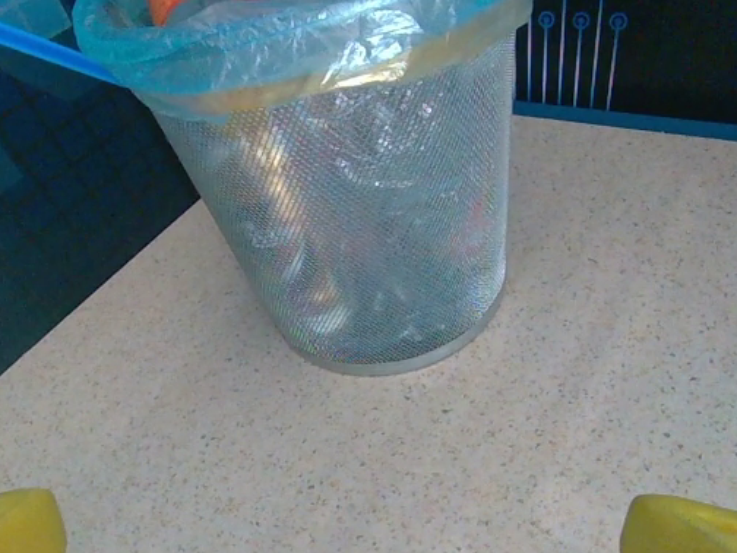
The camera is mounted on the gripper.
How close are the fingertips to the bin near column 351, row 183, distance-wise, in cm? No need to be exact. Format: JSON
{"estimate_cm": 26}
